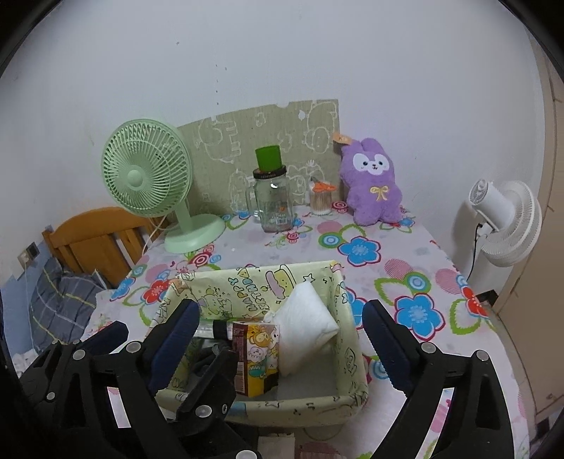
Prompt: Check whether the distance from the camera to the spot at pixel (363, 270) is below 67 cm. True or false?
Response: True.

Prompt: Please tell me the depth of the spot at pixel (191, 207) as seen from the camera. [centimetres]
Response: Close to 62.2 cm.

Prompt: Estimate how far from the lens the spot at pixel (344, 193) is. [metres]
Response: Its depth is about 0.582 m.

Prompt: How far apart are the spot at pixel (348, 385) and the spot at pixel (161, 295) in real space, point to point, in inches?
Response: Approximately 14.1 in.

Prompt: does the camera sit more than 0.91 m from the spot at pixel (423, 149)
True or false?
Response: False.

